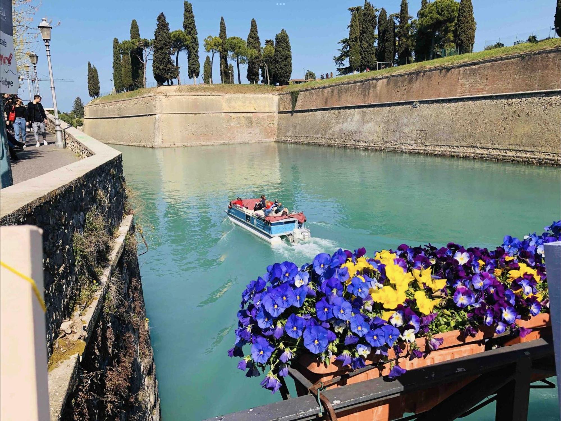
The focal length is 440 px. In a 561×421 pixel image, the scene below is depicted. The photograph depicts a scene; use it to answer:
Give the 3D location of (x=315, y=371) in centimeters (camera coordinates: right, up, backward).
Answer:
(14, -65, -178)

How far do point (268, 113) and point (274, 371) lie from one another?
39293 mm

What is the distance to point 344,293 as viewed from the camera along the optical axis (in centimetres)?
192

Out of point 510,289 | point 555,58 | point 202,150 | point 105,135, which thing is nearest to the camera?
point 510,289

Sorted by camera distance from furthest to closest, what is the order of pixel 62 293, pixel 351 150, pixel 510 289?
pixel 351 150
pixel 62 293
pixel 510 289

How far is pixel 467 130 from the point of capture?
72.9ft

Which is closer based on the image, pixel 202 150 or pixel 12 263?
pixel 12 263

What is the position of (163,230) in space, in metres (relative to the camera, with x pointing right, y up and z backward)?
(-3.64, -0.62, -13.59)

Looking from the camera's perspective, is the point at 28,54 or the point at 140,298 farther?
the point at 28,54

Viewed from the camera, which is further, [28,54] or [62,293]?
[28,54]

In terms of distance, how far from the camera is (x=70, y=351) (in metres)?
2.53

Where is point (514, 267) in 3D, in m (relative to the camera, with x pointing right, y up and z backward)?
(1.21, -0.29, -2.25)

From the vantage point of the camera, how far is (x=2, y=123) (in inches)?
122

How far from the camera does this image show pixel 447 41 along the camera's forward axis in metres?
32.2

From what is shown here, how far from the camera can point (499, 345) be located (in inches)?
80.0

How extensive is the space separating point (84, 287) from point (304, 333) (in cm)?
213

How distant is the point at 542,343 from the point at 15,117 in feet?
41.0

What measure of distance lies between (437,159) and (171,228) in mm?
15038

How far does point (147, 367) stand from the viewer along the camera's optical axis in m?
4.91

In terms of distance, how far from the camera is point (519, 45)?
20.3 m

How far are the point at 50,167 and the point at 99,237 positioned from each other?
4585mm

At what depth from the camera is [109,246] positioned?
433cm

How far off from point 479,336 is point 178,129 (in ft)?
123
